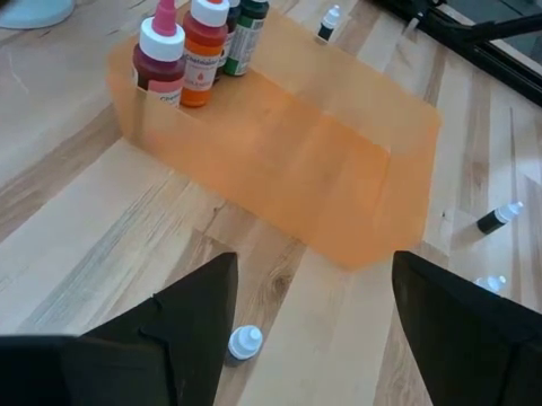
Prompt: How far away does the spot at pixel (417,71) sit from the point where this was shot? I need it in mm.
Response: around 540 millimetres

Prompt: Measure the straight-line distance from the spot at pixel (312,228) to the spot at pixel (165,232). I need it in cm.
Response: around 11.0 centimetres

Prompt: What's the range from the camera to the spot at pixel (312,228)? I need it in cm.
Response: around 28.5 centimetres

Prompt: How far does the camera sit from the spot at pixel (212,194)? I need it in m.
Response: around 0.300 metres

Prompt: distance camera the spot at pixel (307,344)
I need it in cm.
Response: around 25.8 centimetres

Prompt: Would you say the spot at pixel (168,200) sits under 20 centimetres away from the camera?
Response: no

